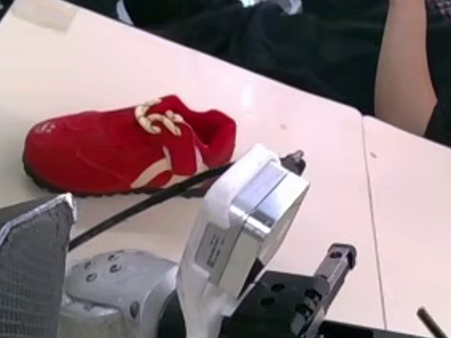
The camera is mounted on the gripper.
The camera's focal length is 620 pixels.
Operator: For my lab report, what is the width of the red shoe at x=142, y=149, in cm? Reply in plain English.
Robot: Somewhere near 6.7 centimetres.
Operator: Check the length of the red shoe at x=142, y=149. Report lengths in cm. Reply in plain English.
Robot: I'd put the red shoe at x=142, y=149 at 16.6 centimetres.
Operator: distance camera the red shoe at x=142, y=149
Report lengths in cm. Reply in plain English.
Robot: Close to 48.1 centimetres.
